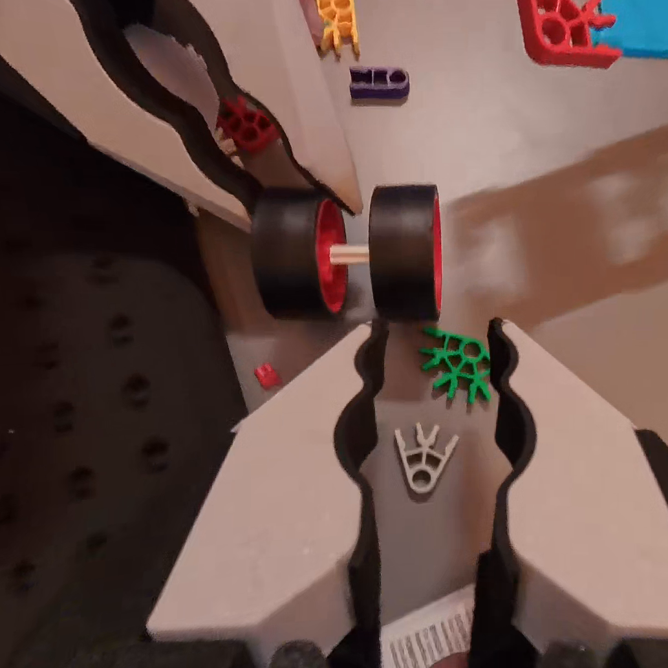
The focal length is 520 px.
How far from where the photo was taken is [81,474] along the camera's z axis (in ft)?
0.587

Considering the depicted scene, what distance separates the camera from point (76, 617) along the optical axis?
0.223 ft

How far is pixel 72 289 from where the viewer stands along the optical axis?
19.4 centimetres

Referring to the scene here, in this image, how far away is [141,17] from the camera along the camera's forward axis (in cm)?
19.1

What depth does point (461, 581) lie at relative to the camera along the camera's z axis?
0.553 ft

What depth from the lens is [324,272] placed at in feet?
0.558

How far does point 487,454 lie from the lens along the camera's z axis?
0.178 meters

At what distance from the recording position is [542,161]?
0.659 feet

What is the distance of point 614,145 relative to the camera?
19.7cm
